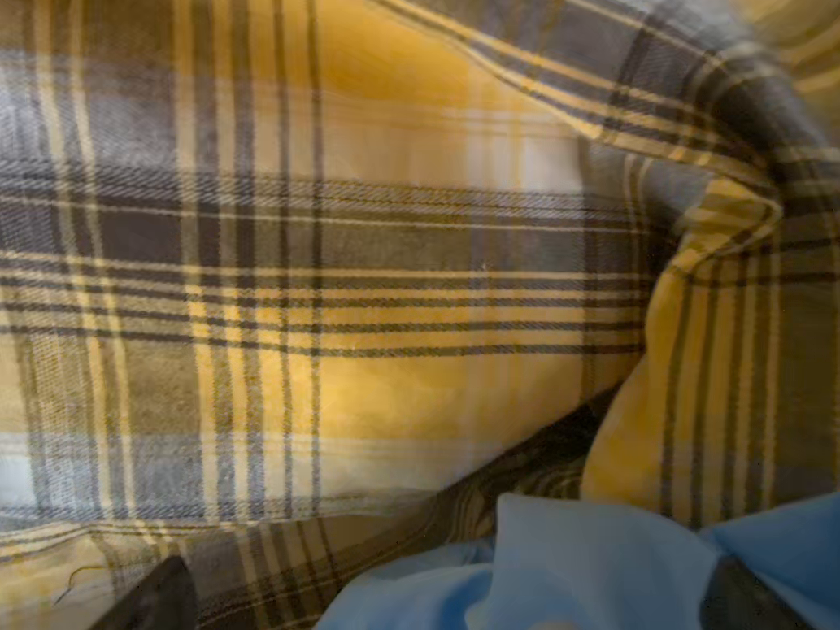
Q1. What left-right shift would put the TCP in line with the soft yellow plaid shirt at <227, 140>?
A1. 6.8 cm left

Q2. Distance from the jaw tips to the soft yellow plaid shirt at <227, 140> along the approach axis?
A2. 10.4 cm

Q3. Based on the wrist camera, what up or down move of the end effector aligns it with the soft yellow plaid shirt at <227, 140>?
A3. 4.7 cm up

